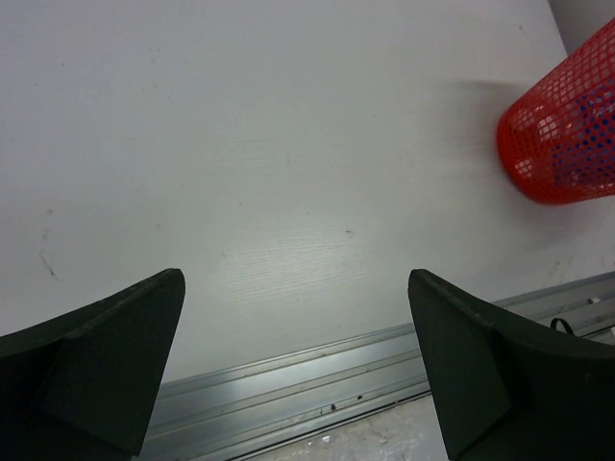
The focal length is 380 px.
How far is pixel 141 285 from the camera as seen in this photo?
122 mm

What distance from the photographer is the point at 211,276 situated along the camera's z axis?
0.370 m

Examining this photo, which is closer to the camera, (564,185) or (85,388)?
(85,388)

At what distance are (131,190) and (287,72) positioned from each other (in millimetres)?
235

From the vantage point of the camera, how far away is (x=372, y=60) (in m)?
0.513

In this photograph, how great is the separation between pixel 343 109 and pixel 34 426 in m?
0.459

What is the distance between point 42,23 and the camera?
0.370 meters

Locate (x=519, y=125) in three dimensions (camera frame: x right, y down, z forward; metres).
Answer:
(0.292, -0.154, 0.519)

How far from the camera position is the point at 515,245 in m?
0.525

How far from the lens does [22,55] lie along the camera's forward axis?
0.357m

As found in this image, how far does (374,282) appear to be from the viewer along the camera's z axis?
0.432 meters

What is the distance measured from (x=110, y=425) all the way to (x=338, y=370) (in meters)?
0.322

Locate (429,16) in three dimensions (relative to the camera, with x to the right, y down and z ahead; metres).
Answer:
(0.185, -0.341, 0.578)

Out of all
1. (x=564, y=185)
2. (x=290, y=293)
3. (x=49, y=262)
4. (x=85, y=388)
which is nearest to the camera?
(x=85, y=388)

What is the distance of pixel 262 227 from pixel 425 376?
250 mm

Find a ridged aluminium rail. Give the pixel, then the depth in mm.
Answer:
(317, 370), 385 mm

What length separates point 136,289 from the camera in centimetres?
11.7

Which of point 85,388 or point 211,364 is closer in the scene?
point 85,388
